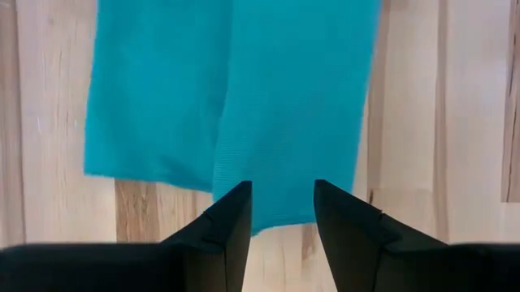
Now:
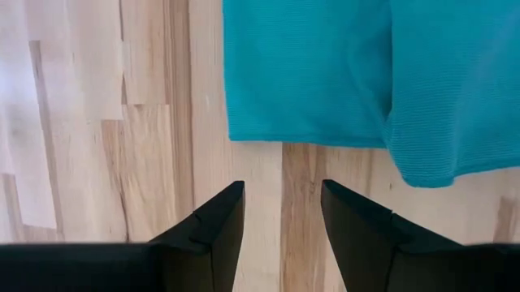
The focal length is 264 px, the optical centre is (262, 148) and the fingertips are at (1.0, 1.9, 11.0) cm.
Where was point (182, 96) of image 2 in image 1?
[11, 121]
